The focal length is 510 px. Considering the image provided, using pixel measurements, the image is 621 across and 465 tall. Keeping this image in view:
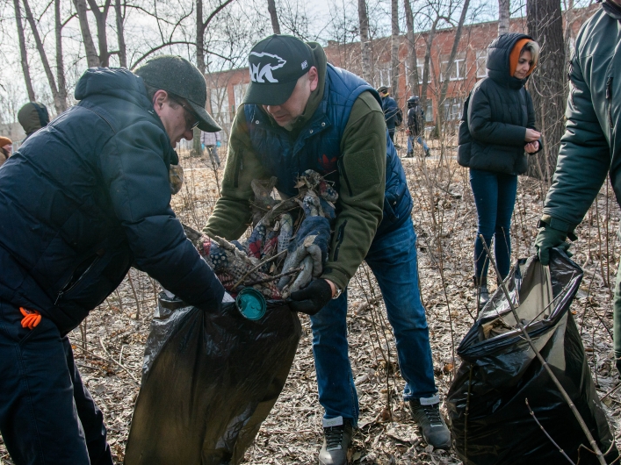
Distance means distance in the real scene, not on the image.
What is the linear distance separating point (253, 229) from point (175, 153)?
2.21ft

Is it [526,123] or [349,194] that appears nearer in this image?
[349,194]

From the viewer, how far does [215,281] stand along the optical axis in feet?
4.98

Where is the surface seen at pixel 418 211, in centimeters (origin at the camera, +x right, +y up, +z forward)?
(135, 27, 648)

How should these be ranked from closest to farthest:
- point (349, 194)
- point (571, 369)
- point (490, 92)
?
point (571, 369) < point (349, 194) < point (490, 92)

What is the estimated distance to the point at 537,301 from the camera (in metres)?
1.83

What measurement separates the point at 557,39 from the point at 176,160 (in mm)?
6190

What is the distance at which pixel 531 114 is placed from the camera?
12.0 ft

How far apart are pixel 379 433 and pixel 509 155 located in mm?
2044

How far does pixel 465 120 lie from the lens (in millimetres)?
3724

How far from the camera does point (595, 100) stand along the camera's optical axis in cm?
164

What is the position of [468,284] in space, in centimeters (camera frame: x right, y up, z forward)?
(125, -42, 410)

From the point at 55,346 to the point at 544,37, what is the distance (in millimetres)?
6516

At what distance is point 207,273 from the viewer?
4.85ft

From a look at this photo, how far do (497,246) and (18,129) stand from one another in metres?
41.4

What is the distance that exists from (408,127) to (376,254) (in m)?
5.95

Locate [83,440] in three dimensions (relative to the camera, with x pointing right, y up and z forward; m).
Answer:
(-0.65, -0.60, 1.41)

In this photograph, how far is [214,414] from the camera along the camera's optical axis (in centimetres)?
163

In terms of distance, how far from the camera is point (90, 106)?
1418mm

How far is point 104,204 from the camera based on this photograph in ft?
4.60

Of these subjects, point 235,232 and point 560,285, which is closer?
point 560,285

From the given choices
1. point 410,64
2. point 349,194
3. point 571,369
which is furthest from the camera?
point 410,64

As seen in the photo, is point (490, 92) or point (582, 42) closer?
point (582, 42)
